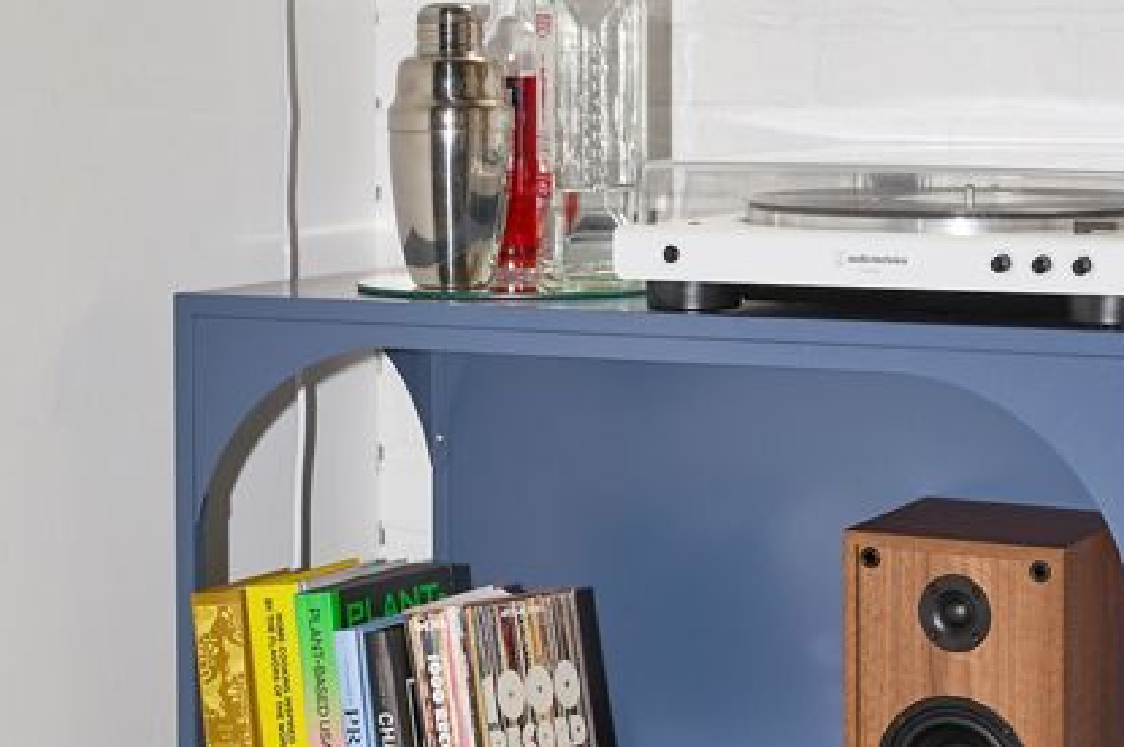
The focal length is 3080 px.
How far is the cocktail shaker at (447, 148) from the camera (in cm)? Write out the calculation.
Endpoints: (447, 3), (447, 292)
Physical size ≈ 23.1 cm
Apparent size = 292 − 3 = 289 px
Depth = focal length × physical size ÷ apparent size = 3080 × 23.1 ÷ 289 = 246.2 cm
